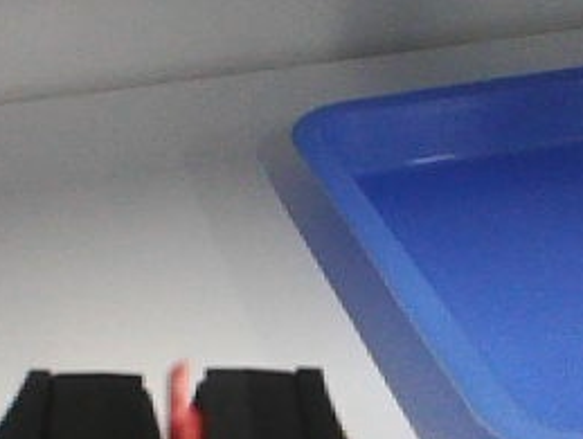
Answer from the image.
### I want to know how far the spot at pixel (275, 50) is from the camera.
663 millimeters

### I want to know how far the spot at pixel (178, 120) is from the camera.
596 millimeters

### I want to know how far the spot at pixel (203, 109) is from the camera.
608 millimeters

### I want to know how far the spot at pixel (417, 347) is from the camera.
402 millimeters

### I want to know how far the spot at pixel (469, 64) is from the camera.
653 millimeters

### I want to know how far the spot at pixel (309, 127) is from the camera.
498 millimeters

